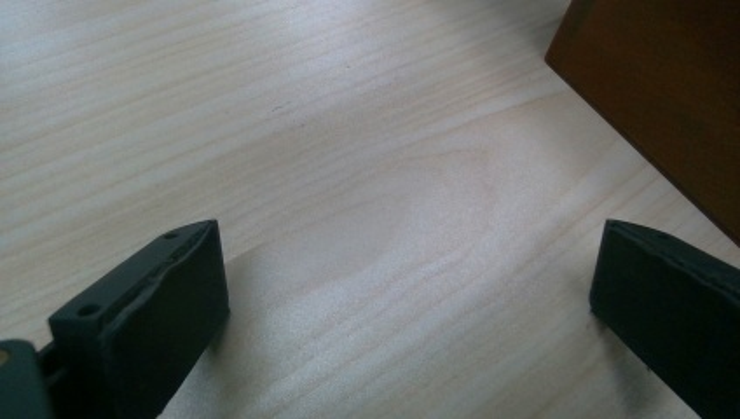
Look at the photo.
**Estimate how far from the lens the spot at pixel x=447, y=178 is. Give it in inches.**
About 4.5 in.

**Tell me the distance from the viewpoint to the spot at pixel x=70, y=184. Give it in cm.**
It's roughly 11.4 cm from the lens.

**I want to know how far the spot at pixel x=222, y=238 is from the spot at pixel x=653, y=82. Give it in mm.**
Straight line: 129 mm.

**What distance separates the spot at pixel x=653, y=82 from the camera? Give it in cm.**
Its depth is about 10.6 cm.

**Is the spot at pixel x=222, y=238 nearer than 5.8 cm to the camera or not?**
No.

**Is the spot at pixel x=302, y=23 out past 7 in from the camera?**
No.

